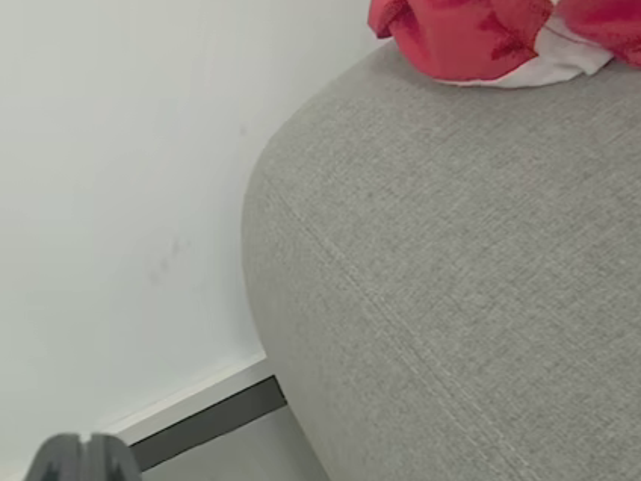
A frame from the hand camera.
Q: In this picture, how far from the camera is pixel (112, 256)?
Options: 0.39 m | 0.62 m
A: 0.62 m
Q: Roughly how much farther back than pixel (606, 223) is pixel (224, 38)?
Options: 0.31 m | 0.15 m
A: 0.31 m
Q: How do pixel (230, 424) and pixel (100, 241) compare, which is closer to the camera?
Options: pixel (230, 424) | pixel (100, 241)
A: pixel (100, 241)
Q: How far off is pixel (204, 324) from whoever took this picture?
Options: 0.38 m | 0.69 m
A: 0.69 m
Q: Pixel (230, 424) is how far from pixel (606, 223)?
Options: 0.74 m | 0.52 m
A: 0.52 m
